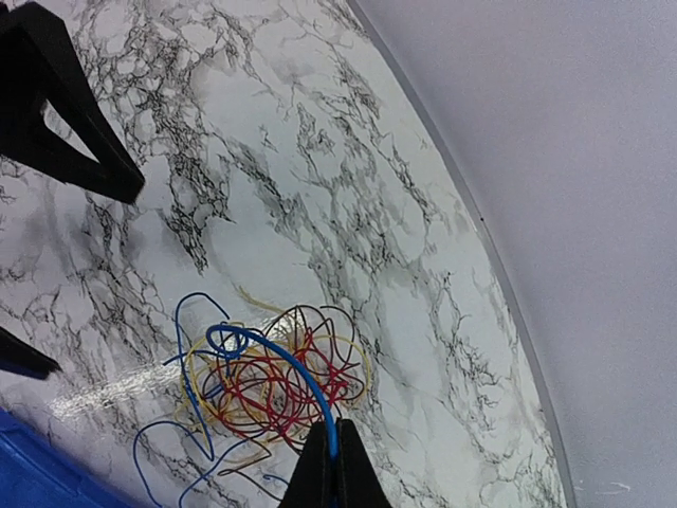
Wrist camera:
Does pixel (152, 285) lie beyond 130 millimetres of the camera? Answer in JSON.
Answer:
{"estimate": true}
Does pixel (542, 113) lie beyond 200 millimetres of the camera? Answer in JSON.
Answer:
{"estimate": true}
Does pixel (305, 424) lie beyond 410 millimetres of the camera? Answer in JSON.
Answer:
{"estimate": false}
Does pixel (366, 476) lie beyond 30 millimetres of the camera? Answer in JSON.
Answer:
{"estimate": true}
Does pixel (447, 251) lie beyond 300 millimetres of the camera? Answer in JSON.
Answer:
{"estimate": true}
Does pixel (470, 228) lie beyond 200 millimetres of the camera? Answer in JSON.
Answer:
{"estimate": true}
